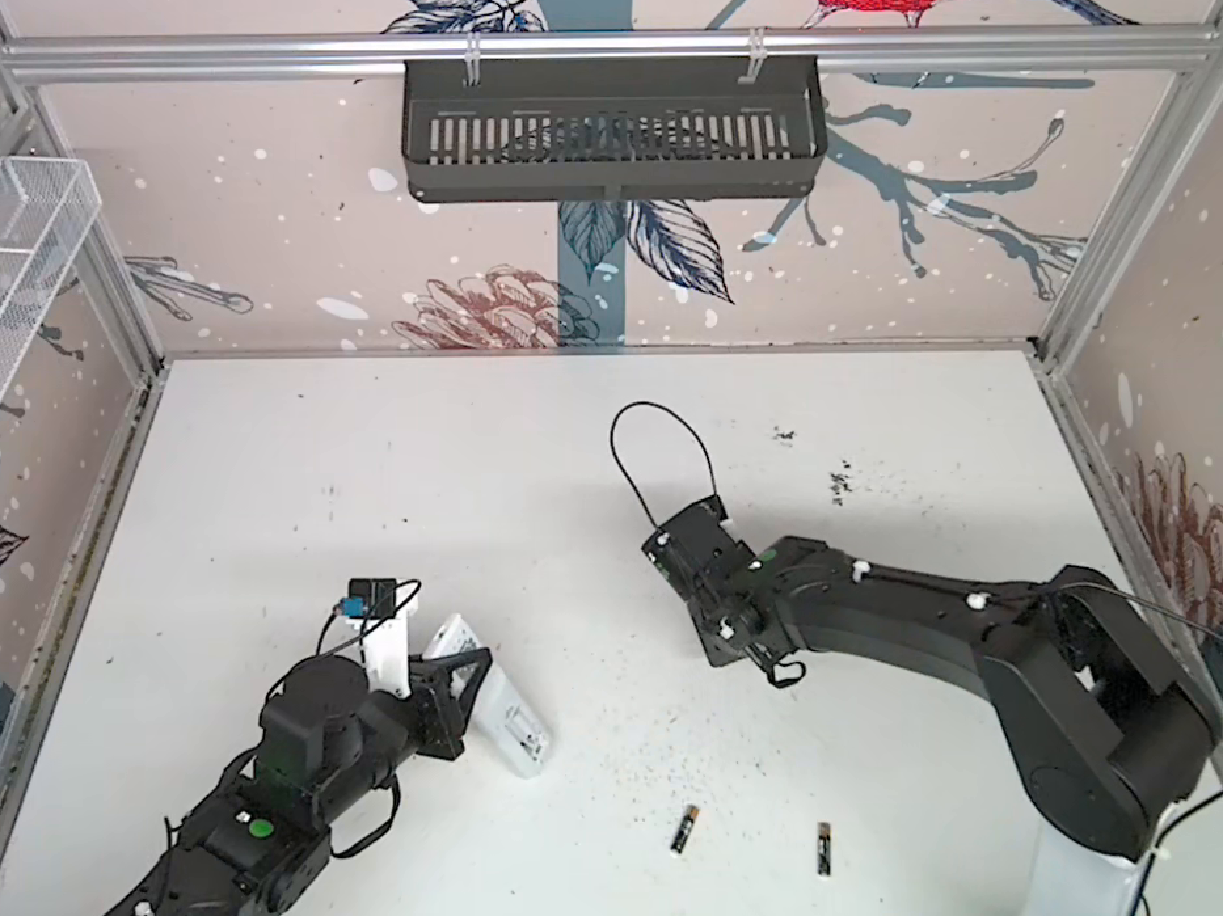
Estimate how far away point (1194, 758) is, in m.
0.504
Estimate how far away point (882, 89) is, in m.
1.028
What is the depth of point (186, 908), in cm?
55.4
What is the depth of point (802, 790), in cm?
87.6
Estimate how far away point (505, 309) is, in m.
1.256
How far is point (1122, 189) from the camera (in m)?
1.090
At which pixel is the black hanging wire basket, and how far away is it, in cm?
(481, 131), 97.9 cm
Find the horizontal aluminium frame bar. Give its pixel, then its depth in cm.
(459, 49), 93.5 cm
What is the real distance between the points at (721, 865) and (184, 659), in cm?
56.5
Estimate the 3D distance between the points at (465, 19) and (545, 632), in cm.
63.5
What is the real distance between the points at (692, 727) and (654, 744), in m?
0.043
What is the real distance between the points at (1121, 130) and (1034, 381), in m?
0.314
